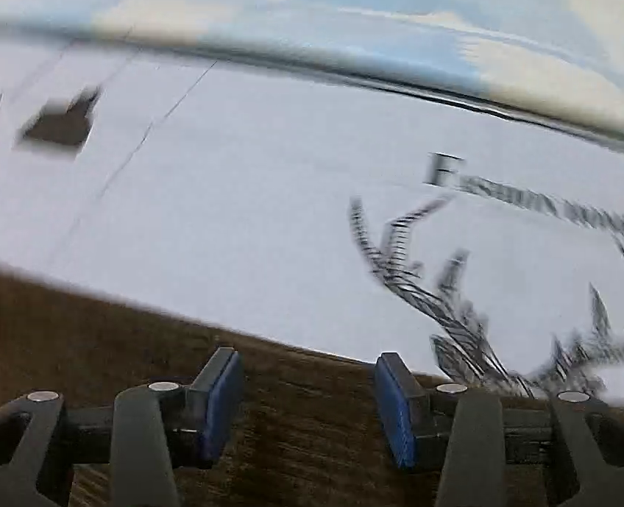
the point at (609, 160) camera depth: 30.7 cm
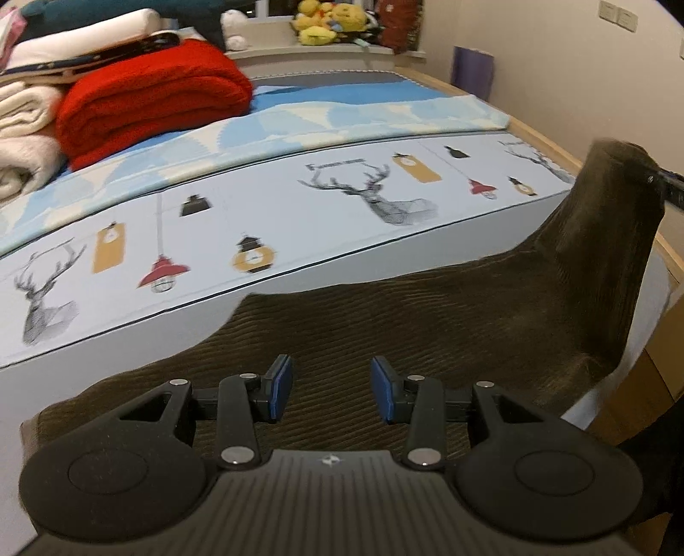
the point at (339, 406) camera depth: 27.9 cm
